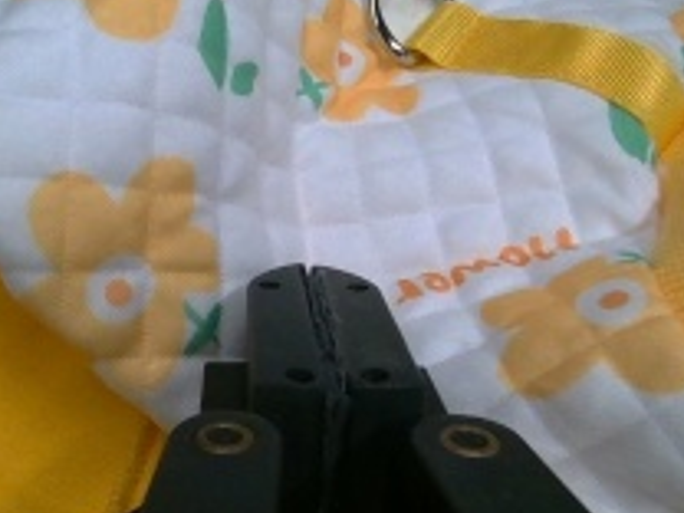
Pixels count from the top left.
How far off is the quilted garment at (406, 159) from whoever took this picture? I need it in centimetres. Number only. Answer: 12.1
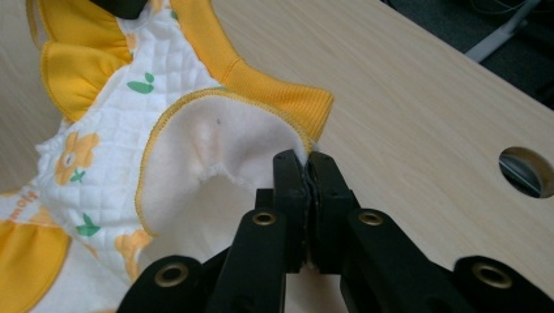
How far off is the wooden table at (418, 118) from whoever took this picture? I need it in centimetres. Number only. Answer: 27.0
